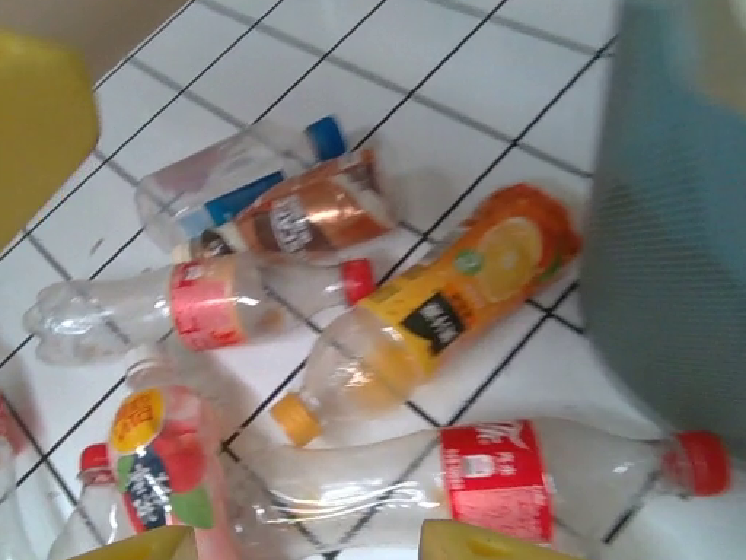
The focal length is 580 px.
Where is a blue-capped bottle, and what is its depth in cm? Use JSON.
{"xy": [193, 196], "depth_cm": 42.5}
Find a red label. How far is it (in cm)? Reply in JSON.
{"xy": [493, 464], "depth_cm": 26.9}
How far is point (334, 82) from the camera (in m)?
0.498
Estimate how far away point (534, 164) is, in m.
0.406
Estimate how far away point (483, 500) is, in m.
0.266
